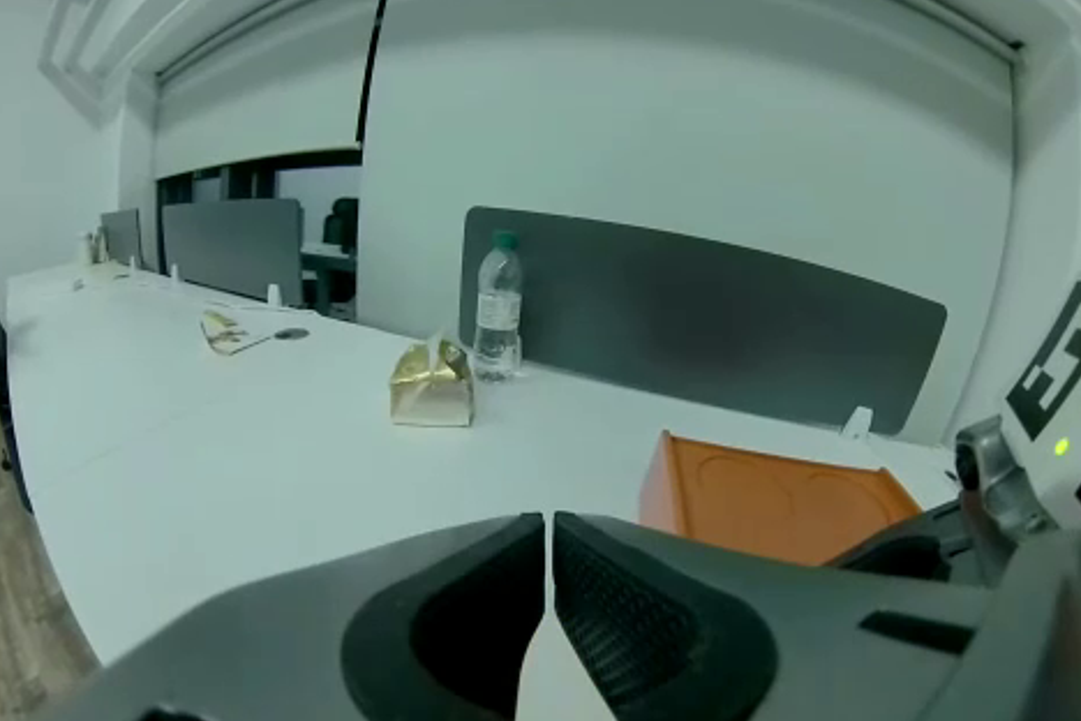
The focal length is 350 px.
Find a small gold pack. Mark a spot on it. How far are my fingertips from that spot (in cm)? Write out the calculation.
Where the fingertips would meet: pixel (569, 501), depth ~ 11.0 cm
Small gold pack: pixel (433, 387), depth ~ 38.0 cm
Forward = object depth - fingertip depth = 38.0 - 11.0 = 27.0 cm
Right of the fingertips ~ -13.4 cm
Down from the fingertips ~ -0.1 cm
Distance = sqrt(forward**2 + right**2 + down**2) = sqrt(27.0**2 + (-13.4)**2 + (-0.1)**2) = 30.1 cm
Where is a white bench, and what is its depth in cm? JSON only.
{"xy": [259, 435], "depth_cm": 31.4}
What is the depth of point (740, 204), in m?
0.644
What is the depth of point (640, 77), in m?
0.625
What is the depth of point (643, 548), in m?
0.083
